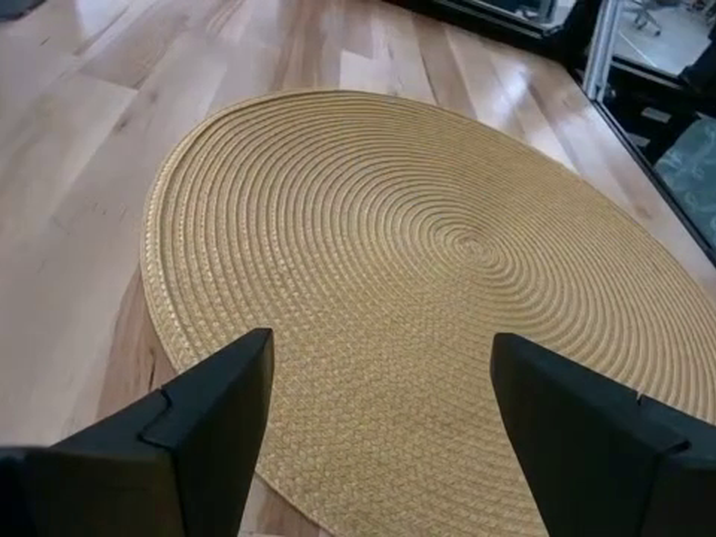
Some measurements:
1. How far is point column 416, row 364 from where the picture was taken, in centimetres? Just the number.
22.0
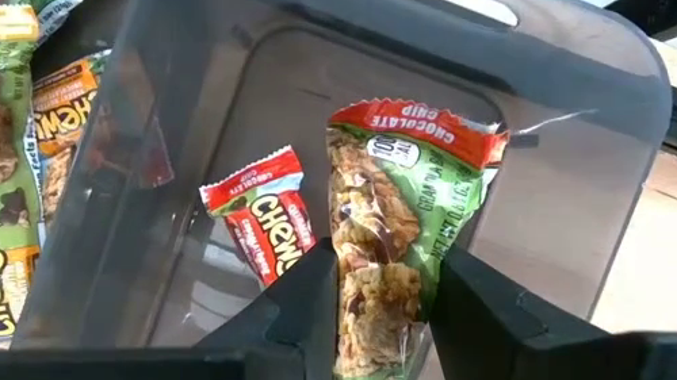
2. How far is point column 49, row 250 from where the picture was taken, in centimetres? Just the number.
16.1
